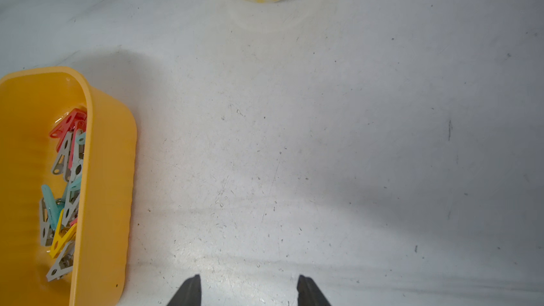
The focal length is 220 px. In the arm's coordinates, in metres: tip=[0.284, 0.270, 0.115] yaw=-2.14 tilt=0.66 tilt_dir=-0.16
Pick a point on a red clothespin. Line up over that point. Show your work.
Red clothespin: at (76, 115)
Going straight down, the gripper lands at: (285, 243)
Offset right in the image: about -0.252 m
Offset up in the image: about 0.130 m
Image right, in the arm's axes = (cos(yaw), sin(yaw)) = (cos(-2.14), sin(-2.14)) = (-0.539, -0.842)
Image up, in the arm's axes = (-sin(yaw), cos(yaw)) = (0.842, -0.539)
Move = offset right * image right + offset up * image up = -0.252 * (-0.539, -0.842) + 0.130 * (0.842, -0.539) = (0.245, 0.142) m
Goal = tip + move = (0.284, 0.270) + (0.245, 0.142) = (0.529, 0.412) m
Length of the move = sqrt(0.245^2 + 0.142^2) = 0.283 m
Lined up to begin with (within 0.02 m)? 0.283 >= 0.02, so no
